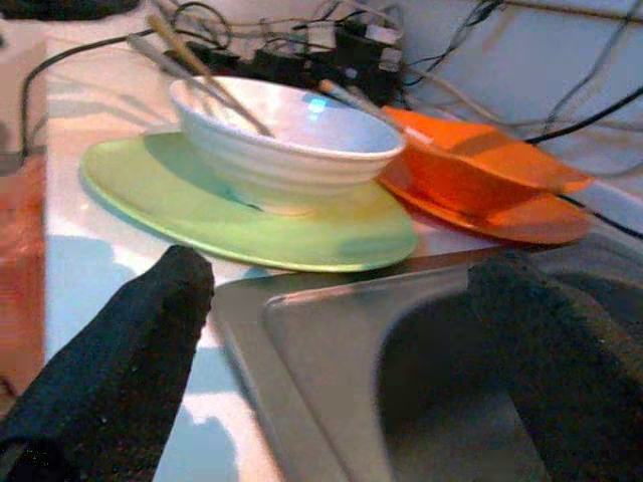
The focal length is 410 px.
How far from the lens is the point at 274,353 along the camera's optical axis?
0.591 ft

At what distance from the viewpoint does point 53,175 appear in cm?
27.4

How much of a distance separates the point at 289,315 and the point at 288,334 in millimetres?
13

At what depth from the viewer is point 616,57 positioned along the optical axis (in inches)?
16.78

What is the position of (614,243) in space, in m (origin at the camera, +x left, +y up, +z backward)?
(-0.293, -0.007, -0.401)

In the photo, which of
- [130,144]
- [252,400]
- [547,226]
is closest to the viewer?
[252,400]

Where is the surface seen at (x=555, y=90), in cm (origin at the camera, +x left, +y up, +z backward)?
(-28.2, 17.6, -48.4)

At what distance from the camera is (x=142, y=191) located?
0.258m

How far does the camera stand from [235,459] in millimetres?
138

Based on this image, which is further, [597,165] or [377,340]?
[597,165]

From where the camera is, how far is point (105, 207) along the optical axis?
24.8cm

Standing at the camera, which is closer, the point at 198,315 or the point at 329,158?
the point at 198,315

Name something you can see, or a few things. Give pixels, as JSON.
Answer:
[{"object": "dishes", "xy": [291, 135]}]

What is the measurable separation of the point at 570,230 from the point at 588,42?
0.784ft

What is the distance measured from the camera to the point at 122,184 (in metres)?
0.257

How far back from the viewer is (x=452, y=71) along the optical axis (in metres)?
0.624

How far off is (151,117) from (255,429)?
365mm

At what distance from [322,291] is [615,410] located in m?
0.168
